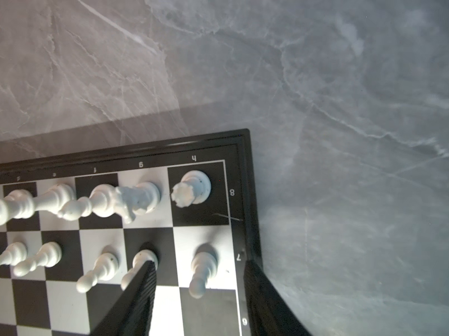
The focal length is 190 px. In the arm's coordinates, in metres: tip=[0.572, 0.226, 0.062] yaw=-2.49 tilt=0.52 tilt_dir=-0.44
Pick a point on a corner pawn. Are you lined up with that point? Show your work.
Corner pawn: pixel (203, 270)
Spot straight below the gripper: (204, 254)
Offset right in the image ≈ 0.001 m
Offset up in the image ≈ -0.006 m
Image right, in the arm's axes = (cos(yaw), sin(yaw)) = (cos(-2.49), sin(-2.49)) = (-0.795, -0.606)
Image up, in the arm's axes = (-sin(yaw), cos(yaw)) = (0.606, -0.795)
Move = offset right × image right + offset up × image up = 0.001 × (-0.795, -0.606) + (-0.006) × (0.606, -0.795) = (-0.004, 0.004) m
Goal = tip + move = (0.572, 0.226) + (-0.004, 0.004) = (0.568, 0.230) m
Length of the move = √((-0.004)² + 0.004²) = 0.006 m
Lined up (within 0.02 m)? 0.006 < 0.02, so yes
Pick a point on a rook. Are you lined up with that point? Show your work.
Rook: pixel (192, 188)
Spot straight below the gripper: (204, 254)
Offset right in the image ≈ 0.000 m
Offset up in the image ≈ 0.039 m
Image right, in the arm's axes = (cos(yaw), sin(yaw)) = (cos(-2.49), sin(-2.49)) = (-0.795, -0.606)
Image up, in the arm's axes = (-sin(yaw), cos(yaw)) = (0.606, -0.795)
Move = offset right × image right + offset up × image up = 0.000 × (-0.795, -0.606) + 0.039 × (0.606, -0.795) = (0.024, -0.031) m
Goal = tip + move = (0.572, 0.226) + (0.024, -0.031) = (0.596, 0.195) m
Length of the move = √(0.024² + (-0.031)²) = 0.039 m
Lined up (within 0.02 m)? 0.039 ≥ 0.02, so no
